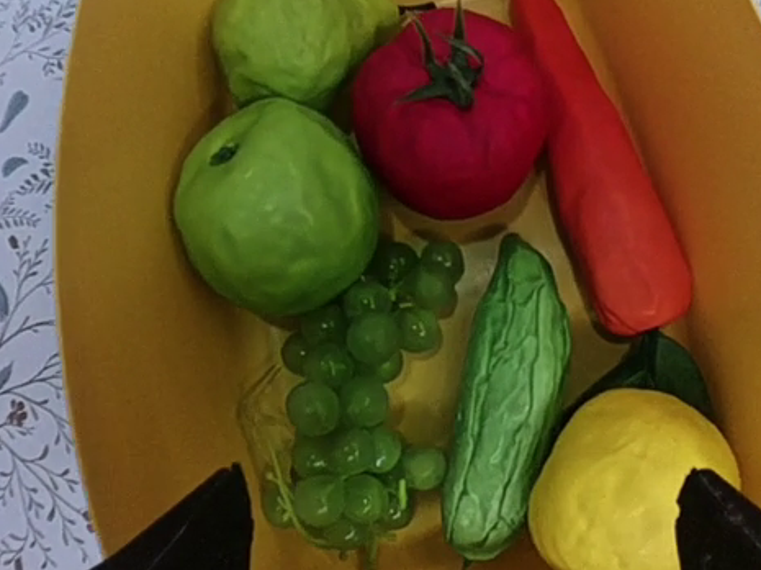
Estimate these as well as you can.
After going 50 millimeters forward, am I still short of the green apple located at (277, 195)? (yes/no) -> Yes
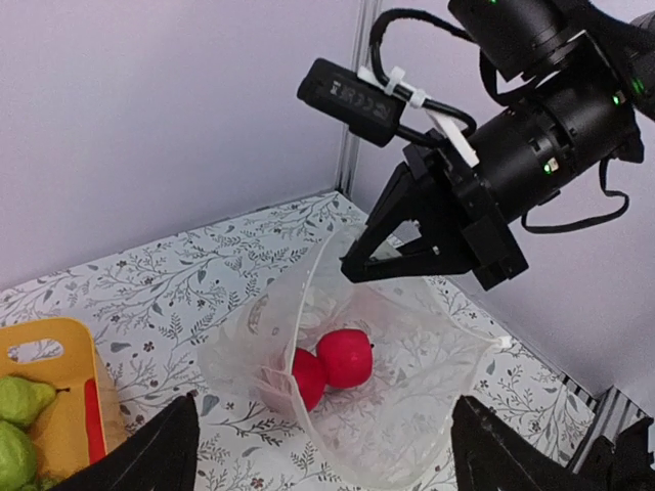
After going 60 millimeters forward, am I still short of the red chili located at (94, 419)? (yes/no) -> Yes
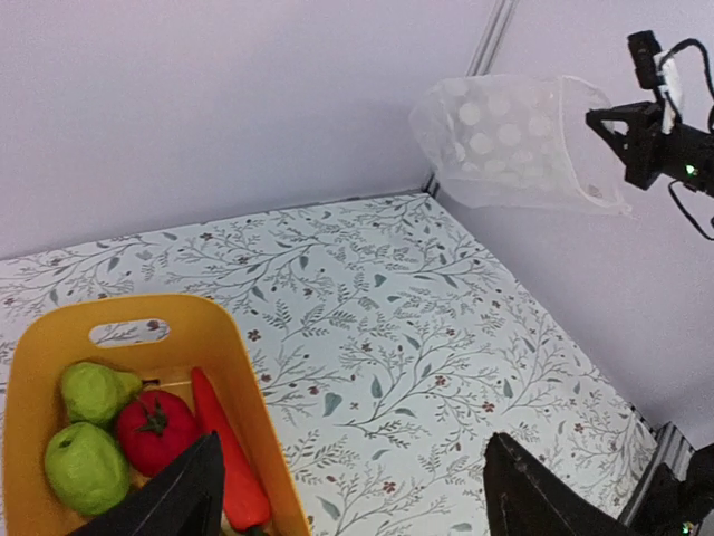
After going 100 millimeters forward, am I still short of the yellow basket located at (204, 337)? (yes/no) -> Yes
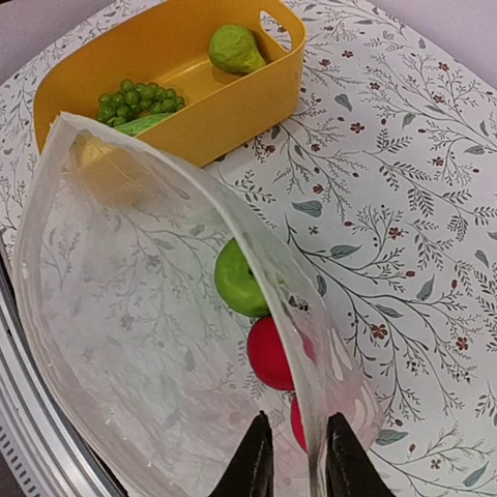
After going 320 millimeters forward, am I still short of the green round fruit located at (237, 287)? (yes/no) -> No
